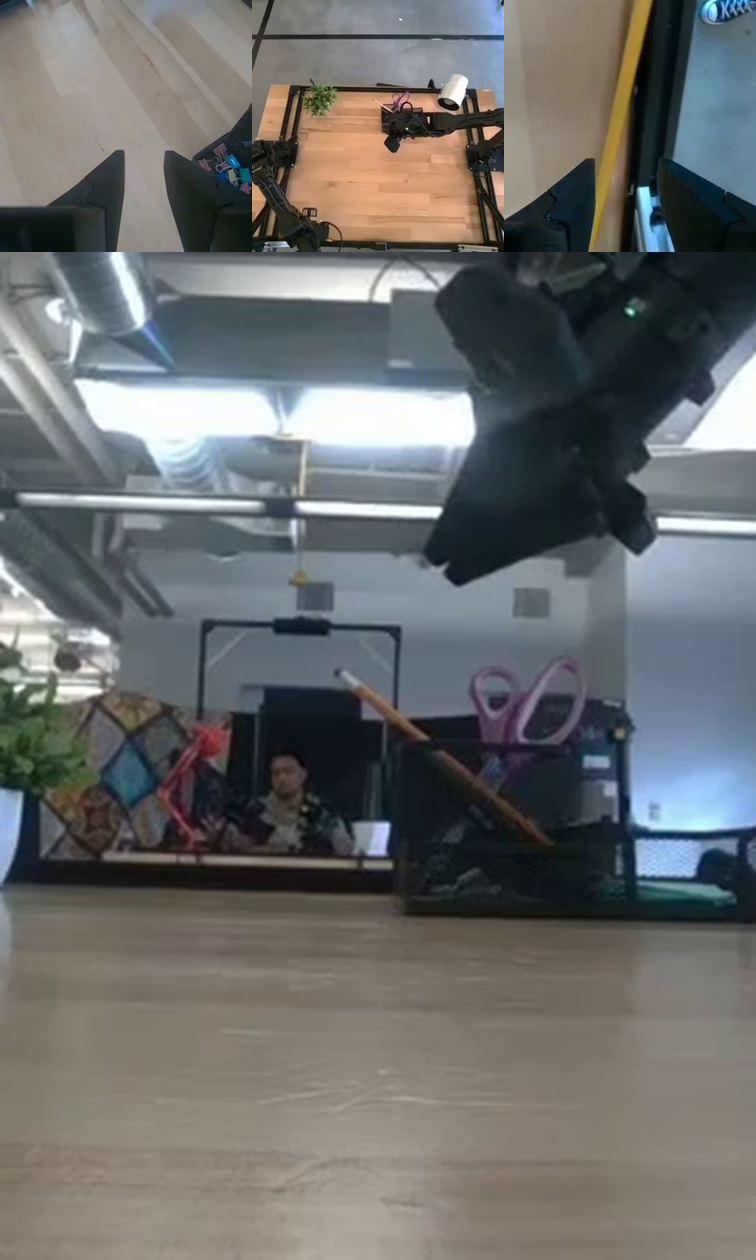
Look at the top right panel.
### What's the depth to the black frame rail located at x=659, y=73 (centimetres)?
About 12 centimetres from the camera.

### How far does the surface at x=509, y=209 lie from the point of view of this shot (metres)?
It's 0.14 metres away.

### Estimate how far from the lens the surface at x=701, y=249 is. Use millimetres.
69 millimetres from the camera.

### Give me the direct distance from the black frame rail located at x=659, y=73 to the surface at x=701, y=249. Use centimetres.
7 centimetres

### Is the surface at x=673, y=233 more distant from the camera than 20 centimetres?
No

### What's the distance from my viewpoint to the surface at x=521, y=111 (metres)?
Roughly 0.12 metres from the viewpoint.

